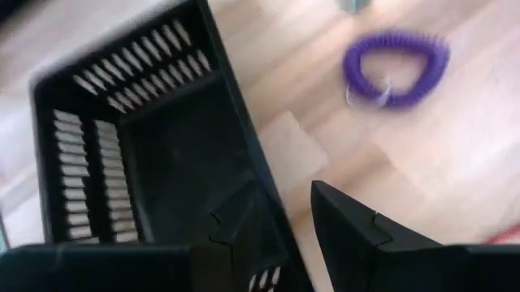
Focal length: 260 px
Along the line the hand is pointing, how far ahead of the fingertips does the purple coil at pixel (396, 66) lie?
6.5 centimetres forward.
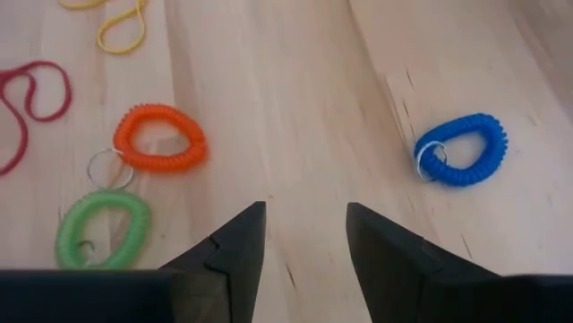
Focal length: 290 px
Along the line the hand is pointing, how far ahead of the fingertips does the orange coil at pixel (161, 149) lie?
7.8 centimetres forward.
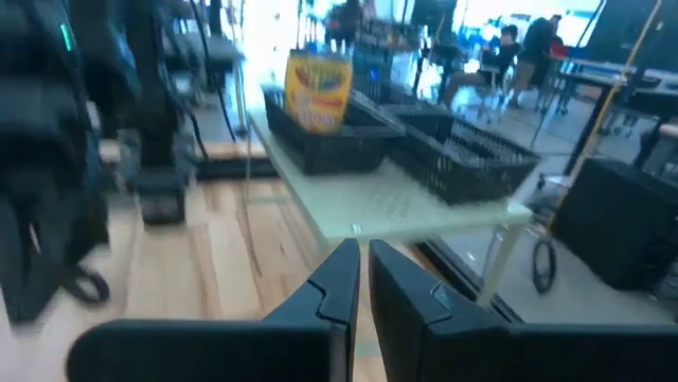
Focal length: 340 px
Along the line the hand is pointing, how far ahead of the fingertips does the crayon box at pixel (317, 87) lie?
30.9 centimetres forward.
